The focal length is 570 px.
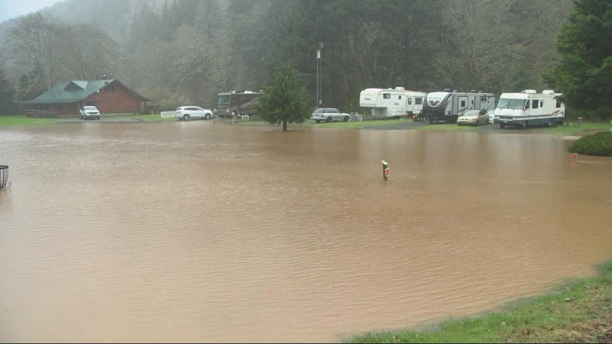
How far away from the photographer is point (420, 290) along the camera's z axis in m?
7.79

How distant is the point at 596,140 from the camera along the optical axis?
81.2 ft

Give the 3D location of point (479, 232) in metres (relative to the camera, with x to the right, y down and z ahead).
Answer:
(3.39, 1.17, 11.19)

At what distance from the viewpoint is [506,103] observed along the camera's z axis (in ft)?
127

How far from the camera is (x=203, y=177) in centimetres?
1797

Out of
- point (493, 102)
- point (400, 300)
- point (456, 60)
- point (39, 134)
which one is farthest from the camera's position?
point (456, 60)

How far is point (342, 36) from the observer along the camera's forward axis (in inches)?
2491

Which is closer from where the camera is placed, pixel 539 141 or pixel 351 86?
pixel 539 141

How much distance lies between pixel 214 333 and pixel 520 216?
861 centimetres

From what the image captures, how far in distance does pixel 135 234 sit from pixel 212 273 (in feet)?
9.88

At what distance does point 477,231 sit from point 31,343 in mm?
8257

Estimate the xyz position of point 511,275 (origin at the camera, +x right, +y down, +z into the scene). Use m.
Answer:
(3.06, 1.54, 8.52)

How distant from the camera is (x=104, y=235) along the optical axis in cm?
1068

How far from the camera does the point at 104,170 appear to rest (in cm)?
1959

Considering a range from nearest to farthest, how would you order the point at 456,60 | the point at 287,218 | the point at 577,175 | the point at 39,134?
the point at 287,218, the point at 577,175, the point at 39,134, the point at 456,60

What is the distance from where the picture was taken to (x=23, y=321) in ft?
21.5

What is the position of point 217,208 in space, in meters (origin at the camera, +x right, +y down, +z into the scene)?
(-2.05, 0.84, 13.26)

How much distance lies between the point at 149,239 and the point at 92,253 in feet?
3.75

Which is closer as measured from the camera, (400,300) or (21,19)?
(400,300)

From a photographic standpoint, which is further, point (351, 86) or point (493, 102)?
point (351, 86)

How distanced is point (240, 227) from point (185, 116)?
4902 cm

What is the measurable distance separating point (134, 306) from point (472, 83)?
5624 cm

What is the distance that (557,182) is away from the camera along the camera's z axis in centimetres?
1741
